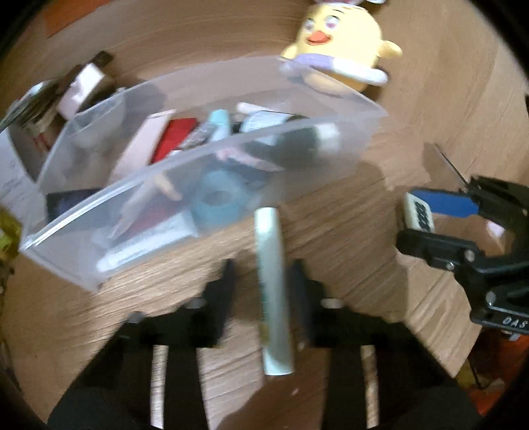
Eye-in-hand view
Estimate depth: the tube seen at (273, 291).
0.113 m.
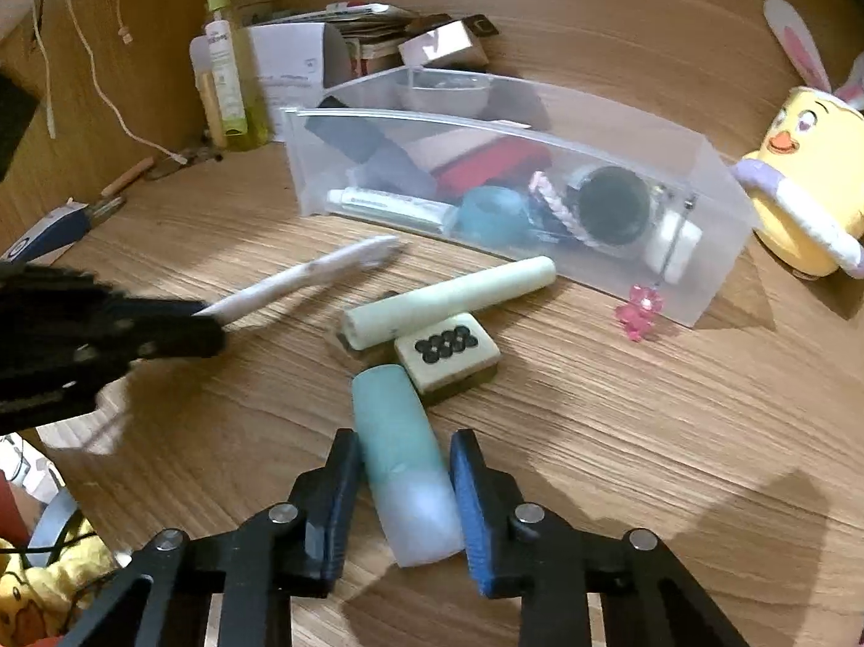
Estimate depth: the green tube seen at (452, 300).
0.150 m.
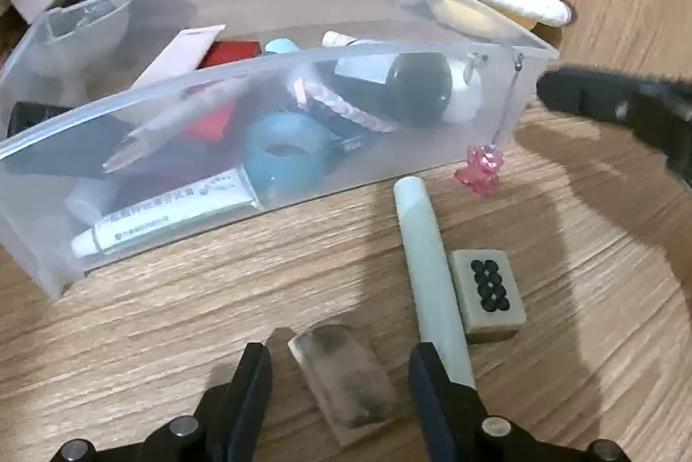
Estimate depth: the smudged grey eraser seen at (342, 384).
0.117 m.
